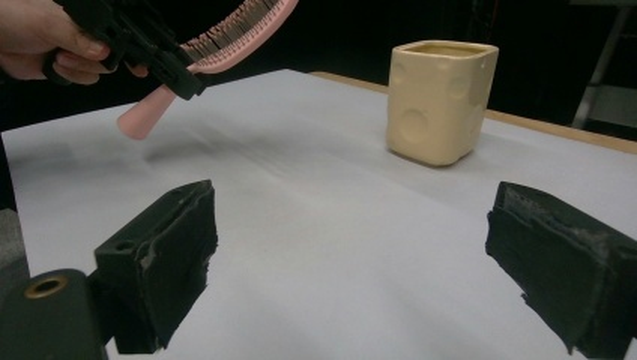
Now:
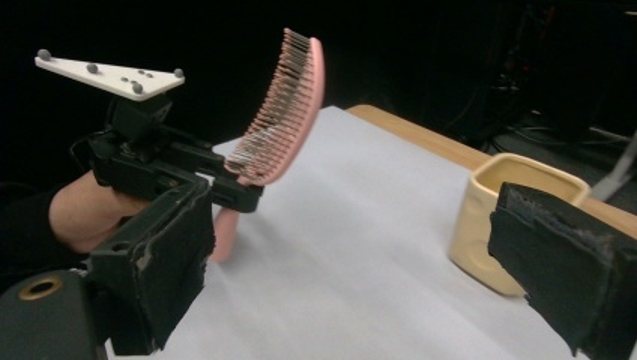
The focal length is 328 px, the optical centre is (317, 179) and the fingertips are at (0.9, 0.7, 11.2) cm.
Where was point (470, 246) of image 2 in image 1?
[403, 120]
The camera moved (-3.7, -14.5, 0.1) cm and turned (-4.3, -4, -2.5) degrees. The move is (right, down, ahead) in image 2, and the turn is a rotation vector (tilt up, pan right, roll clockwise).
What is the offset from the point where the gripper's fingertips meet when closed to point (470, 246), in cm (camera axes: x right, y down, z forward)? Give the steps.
Match in image 1: (403, 120)
Lens distortion: small
Corrected for the turn = (403, 120) rotated by (4.3, 4, 2.5) degrees = (433, 97)
Parallax in y = 97 - 246 = -149 px
Pixels from centre = 97 - 179 = -82 px
Depth = (focal length * move down - pixels from centre * move ahead) / parallax = (328 * (-14.5) - (-82) * 0.1) / (-149) = (-4756 - (-8.2)) / (-149) = -4747.8 / (-149) = 31.9 cm
Right of the camera = (x - centre x) * depth / focal length = (470 - 317) * 31.9 / 328 = 14.9 cm
Down from the camera = (y - centre y) * depth / focal length = (246 - 179) * 31.9 / 328 = 6.5 cm
From the fingertips = (right, down, depth) - fingertips = (14.9, 6.5, 31.9) - (0.9, 0.7, 11.2) = (14.0, 5.8, 20.7) cm
Would the fingertips close on that exact spot? no
